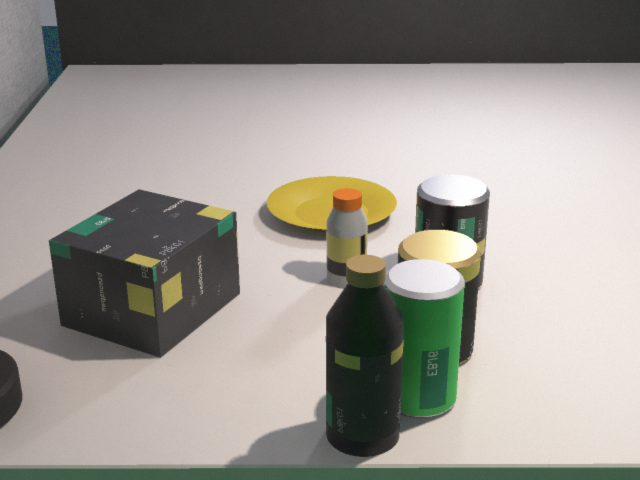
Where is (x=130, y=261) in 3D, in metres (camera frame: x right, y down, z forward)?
(-0.171, 0.019, 0.884)

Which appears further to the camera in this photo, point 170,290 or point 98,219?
point 98,219

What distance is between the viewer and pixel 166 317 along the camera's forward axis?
0.91 m

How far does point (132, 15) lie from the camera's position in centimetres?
174.4

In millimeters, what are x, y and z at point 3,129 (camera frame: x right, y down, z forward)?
(-506, -176, 1561)

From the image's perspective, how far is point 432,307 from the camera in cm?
77.8

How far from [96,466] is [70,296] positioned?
0.22m

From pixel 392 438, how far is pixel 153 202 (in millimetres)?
369

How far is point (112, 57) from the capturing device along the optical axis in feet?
5.83

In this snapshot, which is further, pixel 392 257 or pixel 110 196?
pixel 110 196

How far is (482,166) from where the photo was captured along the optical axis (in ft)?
4.39

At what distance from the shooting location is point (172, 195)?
1.25 metres

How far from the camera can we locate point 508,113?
1534mm

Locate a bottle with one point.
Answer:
[364,362]

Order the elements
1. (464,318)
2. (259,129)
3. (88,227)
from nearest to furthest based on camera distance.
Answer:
(464,318)
(88,227)
(259,129)

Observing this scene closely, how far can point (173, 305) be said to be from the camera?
915 millimetres

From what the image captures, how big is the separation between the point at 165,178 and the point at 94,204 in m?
0.11

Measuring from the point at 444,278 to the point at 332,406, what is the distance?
138mm
